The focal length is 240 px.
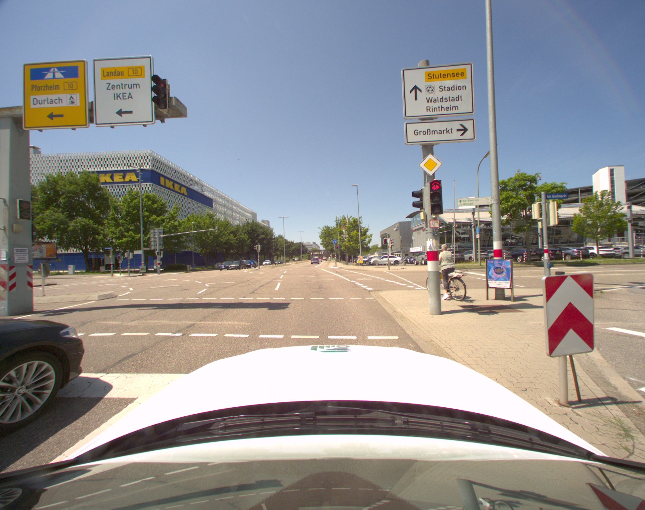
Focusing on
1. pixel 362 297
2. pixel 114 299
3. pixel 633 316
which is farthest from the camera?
pixel 114 299

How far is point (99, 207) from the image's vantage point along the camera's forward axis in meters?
45.9

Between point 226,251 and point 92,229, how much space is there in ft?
85.2

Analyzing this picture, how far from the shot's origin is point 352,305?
23.7 ft

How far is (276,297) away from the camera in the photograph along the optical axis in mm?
8686

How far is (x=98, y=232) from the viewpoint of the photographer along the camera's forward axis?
140 ft

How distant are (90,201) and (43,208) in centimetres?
716

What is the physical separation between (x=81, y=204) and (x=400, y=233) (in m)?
74.0

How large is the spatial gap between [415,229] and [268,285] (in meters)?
54.9

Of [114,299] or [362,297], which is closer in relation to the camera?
[362,297]

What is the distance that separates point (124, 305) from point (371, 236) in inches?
1109

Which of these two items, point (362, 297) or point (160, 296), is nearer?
point (362, 297)

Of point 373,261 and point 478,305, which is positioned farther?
point 373,261

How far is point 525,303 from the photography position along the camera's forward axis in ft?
22.5

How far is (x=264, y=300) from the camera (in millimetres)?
8244

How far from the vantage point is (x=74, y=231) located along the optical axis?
41.4 meters

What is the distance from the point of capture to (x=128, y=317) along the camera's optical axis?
20.4ft

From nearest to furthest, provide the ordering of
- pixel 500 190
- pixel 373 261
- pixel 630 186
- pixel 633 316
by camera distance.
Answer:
pixel 633 316, pixel 500 190, pixel 373 261, pixel 630 186

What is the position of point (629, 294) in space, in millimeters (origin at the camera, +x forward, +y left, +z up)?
(7465, -9357, -1260)

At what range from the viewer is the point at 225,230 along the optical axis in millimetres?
56785

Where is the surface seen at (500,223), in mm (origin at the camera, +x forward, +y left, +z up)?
(22428, -16129, 2801)

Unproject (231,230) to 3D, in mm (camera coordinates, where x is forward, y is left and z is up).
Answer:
(63521, 25255, 5977)

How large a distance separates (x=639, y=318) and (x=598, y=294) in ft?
10.4
